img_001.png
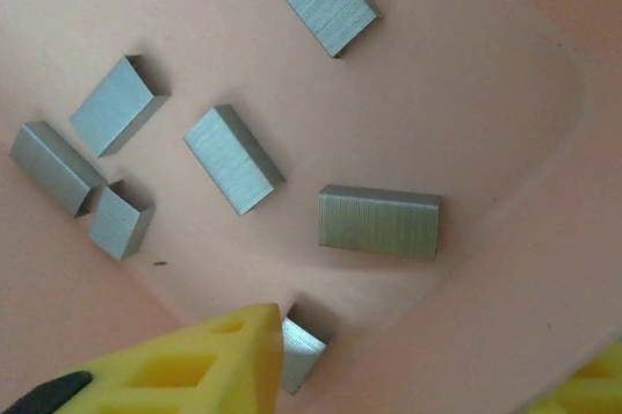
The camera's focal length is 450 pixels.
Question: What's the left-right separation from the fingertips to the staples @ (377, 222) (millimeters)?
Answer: right by 2

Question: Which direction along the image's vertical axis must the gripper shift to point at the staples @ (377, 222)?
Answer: up

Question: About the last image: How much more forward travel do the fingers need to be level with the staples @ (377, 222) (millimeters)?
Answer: 6

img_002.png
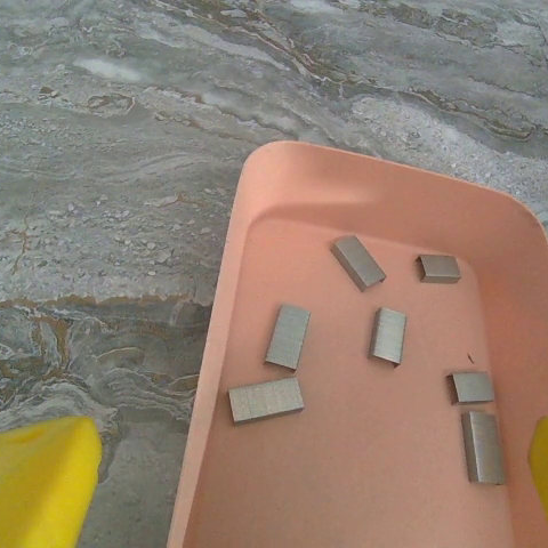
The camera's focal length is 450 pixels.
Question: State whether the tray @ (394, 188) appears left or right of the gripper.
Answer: right

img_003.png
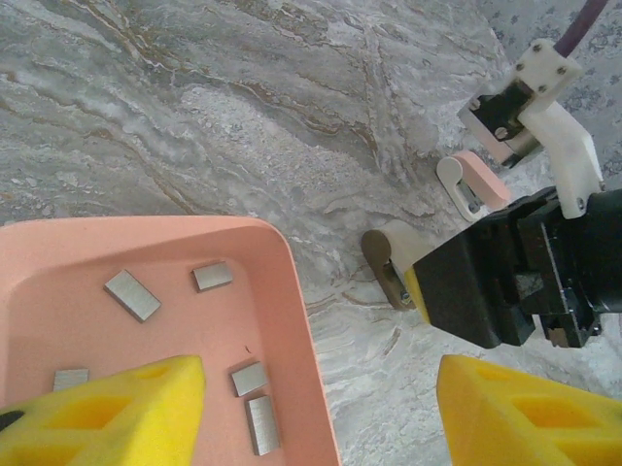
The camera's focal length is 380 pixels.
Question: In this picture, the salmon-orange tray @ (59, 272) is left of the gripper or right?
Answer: left

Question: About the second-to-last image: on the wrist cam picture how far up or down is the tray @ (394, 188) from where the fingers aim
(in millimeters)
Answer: up by 21

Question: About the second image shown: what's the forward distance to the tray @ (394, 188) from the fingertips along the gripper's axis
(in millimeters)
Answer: 125

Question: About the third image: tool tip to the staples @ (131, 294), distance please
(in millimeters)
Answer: 132

